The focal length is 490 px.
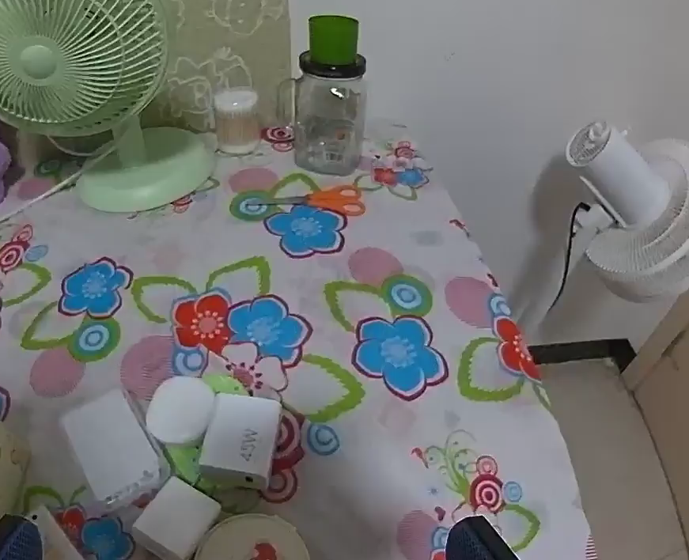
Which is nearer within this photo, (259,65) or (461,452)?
(461,452)

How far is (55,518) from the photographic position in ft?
0.879

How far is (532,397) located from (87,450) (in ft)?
1.166

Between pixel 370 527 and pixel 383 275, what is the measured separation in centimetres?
24.0

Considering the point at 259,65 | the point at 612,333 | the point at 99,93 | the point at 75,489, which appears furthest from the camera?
the point at 612,333

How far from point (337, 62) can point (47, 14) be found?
0.953ft

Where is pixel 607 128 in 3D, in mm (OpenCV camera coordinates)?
(388, -234, 613)

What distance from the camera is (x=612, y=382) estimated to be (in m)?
1.339

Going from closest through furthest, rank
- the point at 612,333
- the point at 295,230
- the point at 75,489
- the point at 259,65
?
the point at 75,489
the point at 295,230
the point at 259,65
the point at 612,333

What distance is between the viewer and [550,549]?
296mm

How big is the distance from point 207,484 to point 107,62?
1.156 feet

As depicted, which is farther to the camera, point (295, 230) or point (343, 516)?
point (295, 230)

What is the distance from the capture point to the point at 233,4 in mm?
537

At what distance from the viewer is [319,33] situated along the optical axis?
1.542 feet

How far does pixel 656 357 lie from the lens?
1.190m

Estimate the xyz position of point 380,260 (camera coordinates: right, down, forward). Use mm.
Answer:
(36, -20, 483)

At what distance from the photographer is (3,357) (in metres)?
0.358

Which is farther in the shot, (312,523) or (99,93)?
(99,93)

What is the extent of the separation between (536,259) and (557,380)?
50.8 cm

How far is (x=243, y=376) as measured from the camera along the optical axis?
0.372 metres

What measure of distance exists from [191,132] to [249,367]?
367 millimetres

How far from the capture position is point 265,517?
0.285 metres

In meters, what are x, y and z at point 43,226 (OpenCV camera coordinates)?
(-0.342, -0.077, 0.490)
